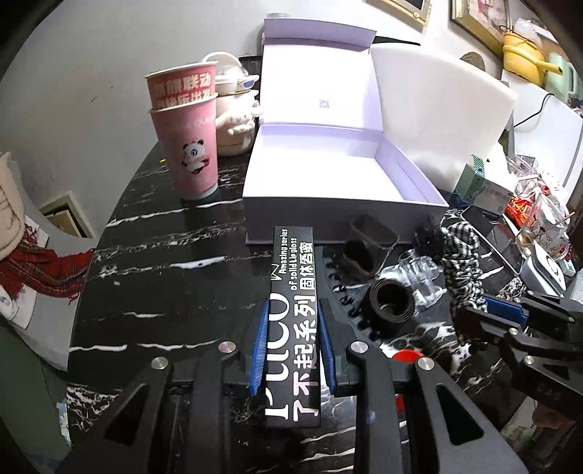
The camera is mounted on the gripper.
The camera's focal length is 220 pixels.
the surface at (174, 212) to the lip gloss box at (294, 321) dist (mm):
236
the lip gloss box at (294, 321) camera range (mm):
107
nearest to cam (the surface at (456, 245)|the surface at (174, 212)):
surface at (456, 245)
dist the surface at (432, 328) to the surface at (456, 245) (mm):
90
farther item, the surface at (389, 175) vs the surface at (432, 328):
surface at (389, 175)
